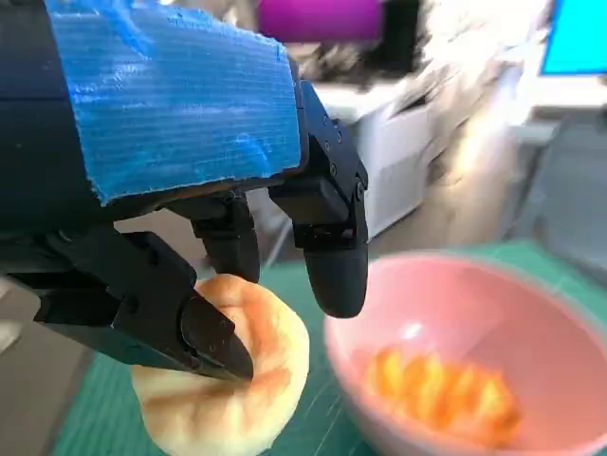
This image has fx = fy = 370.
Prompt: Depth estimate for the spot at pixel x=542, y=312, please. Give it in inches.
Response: Approximately 12 inches

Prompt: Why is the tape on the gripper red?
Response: The tape on the gripper is actually blue, not red.

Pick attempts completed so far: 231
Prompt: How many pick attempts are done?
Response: 231 pick attempts

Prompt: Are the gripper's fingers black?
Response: Yes, the gripper's fingers are black.

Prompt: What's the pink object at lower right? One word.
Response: Bowl

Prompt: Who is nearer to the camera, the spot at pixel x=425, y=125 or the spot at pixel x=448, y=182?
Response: The spot at pixel x=425, y=125

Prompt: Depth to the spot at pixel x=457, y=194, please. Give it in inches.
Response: Approximately 80 inches

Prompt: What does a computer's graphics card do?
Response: It processes and renders the images shown on the screen.

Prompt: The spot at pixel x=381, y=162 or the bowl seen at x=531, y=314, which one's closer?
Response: The bowl seen at x=531, y=314

